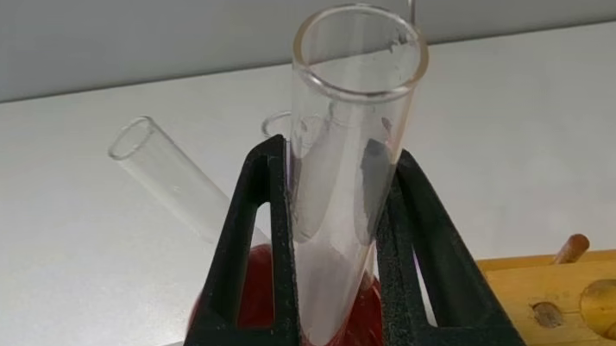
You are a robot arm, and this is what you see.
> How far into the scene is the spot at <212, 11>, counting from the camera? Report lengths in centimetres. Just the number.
35.0
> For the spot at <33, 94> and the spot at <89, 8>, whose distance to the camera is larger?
spot at <33, 94>
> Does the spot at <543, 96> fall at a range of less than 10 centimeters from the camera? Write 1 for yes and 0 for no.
0
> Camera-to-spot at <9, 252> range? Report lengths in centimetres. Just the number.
35.9
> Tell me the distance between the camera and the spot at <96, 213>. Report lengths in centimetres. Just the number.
36.3
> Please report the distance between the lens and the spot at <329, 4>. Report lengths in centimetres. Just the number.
34.8
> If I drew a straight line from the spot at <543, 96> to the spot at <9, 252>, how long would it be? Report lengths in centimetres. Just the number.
35.8
